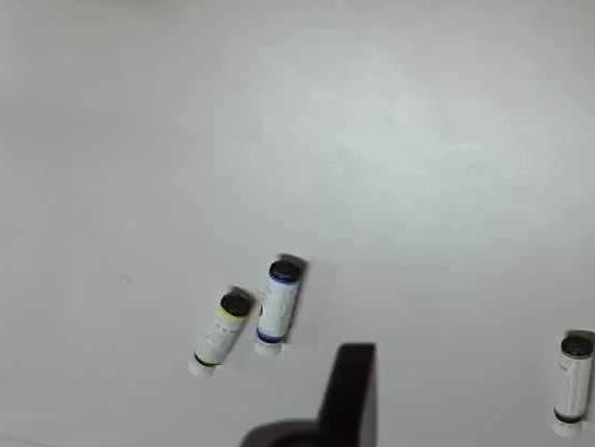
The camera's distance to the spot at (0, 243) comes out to 71 cm.
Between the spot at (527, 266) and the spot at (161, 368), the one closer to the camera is the spot at (527, 266).
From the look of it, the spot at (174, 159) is 62 cm from the camera.
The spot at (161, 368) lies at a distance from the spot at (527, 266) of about 33 cm.
